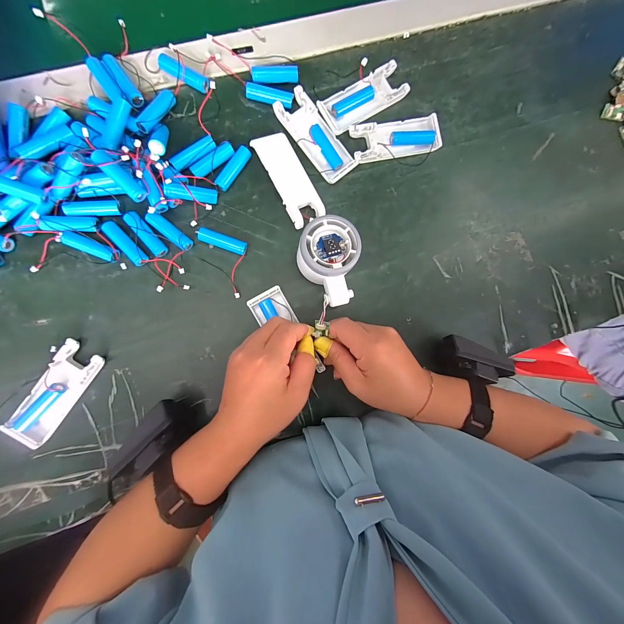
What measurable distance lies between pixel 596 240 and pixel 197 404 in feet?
1.742

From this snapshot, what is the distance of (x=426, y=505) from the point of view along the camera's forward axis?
19.6 centimetres

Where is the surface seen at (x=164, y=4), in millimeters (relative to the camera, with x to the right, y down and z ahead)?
(-154, -322, 283)

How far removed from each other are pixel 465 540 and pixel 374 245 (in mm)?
267

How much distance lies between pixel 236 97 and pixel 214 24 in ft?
0.260

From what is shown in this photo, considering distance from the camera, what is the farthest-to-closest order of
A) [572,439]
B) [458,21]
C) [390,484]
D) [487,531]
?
[458,21]
[572,439]
[390,484]
[487,531]

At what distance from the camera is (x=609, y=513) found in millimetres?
183

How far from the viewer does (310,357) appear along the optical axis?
0.856ft

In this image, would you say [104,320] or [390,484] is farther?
[104,320]

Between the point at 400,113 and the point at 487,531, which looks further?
the point at 400,113

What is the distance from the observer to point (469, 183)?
0.328m

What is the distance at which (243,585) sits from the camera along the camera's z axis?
0.174m

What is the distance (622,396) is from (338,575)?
772 mm

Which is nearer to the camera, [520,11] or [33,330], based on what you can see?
[33,330]

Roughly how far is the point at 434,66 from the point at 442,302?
0.927ft

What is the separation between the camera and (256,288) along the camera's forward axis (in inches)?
11.67

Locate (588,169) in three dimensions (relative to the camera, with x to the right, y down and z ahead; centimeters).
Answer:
(35.3, -18.2, 34.4)

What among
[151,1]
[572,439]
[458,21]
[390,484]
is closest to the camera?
[390,484]

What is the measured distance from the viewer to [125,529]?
0.245 meters

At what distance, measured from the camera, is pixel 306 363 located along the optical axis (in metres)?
0.254

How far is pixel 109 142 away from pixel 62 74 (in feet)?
0.330

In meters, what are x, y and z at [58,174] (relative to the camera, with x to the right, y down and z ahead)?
(-0.238, -0.129, 0.253)

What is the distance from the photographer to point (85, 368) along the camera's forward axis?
0.271 m
